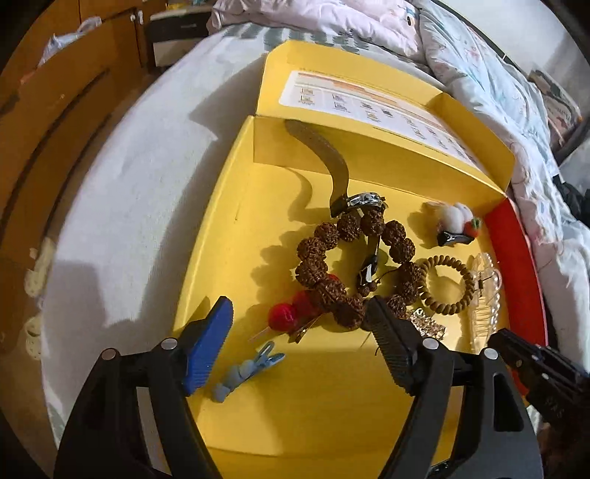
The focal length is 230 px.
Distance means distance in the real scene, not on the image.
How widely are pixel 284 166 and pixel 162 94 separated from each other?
232 millimetres

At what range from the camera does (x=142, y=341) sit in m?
0.12

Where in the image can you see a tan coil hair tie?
(448,284)

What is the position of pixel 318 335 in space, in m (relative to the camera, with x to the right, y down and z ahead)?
(0.015, 0.064, 0.145)

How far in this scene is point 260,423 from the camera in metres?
0.11

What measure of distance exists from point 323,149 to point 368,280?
4.59 inches

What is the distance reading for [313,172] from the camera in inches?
8.57

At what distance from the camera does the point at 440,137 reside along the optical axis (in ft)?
0.78

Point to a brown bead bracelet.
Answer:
[325,273]

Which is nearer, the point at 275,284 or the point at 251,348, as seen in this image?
the point at 251,348

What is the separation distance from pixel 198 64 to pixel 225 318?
0.42 m

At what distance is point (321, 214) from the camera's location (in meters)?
0.19

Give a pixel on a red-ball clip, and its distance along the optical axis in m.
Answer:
(282, 317), 0.132 m

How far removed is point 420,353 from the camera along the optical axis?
0.221ft

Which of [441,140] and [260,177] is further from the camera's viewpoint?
[441,140]

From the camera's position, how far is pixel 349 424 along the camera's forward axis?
0.12m

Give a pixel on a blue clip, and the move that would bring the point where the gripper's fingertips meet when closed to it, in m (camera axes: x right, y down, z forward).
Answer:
(247,372), offset (-0.029, 0.044, -0.014)

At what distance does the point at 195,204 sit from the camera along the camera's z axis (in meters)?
0.17

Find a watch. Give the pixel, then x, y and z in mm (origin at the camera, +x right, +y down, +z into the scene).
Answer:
(363, 201), at (49, -28, 158)

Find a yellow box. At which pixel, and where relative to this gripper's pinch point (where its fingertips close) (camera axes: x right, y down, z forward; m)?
(221, 206), offset (-0.045, -0.055, 0.003)

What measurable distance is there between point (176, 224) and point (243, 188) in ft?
0.21

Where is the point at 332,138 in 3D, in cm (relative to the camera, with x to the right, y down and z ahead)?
(3.2, -9.0, 18.5)

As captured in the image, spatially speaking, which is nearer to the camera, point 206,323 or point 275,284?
point 206,323
